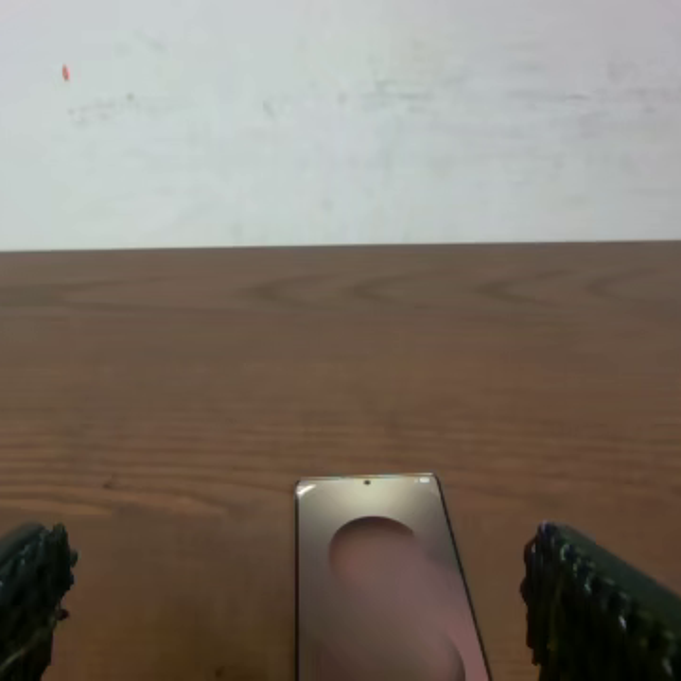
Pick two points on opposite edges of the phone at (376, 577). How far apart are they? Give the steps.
Real size ≈ 7.8 cm
Edges: (298, 579), (463, 576)
Size in pixels = √((463 − 298)² + (579 − 576)²) = 165 px
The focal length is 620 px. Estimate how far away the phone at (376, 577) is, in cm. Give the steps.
Distance from the camera = focal length × real size / size in pixels = 620 × 7.8 / 165 = 29.3 cm
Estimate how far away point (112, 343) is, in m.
0.478
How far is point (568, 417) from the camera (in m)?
0.390
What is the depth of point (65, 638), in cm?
26.8
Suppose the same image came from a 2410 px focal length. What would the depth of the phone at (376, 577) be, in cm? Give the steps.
Distance from the camera = focal length × real size / size in pixels = 2410 × 7.8 / 165 = 113.9 cm
